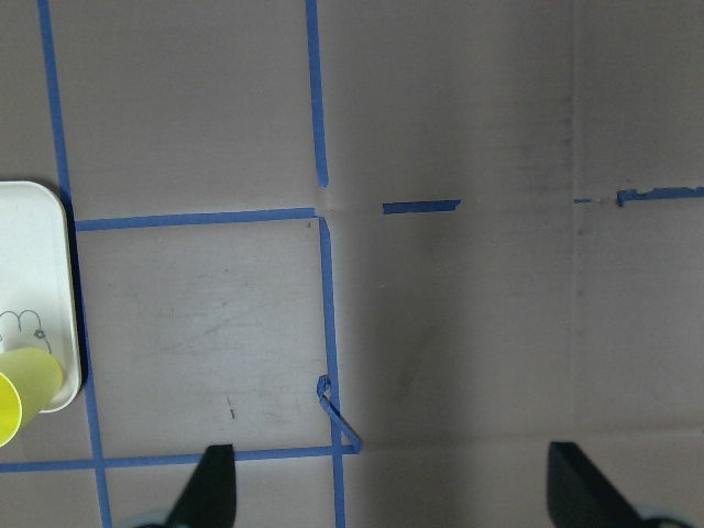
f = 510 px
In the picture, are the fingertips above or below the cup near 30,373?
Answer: below
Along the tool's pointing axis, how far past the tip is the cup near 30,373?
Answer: 11.0 inches
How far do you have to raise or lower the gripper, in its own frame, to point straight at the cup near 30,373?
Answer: 2.6 inches down
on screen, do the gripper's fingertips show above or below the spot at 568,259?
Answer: below
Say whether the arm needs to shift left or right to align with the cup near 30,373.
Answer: left
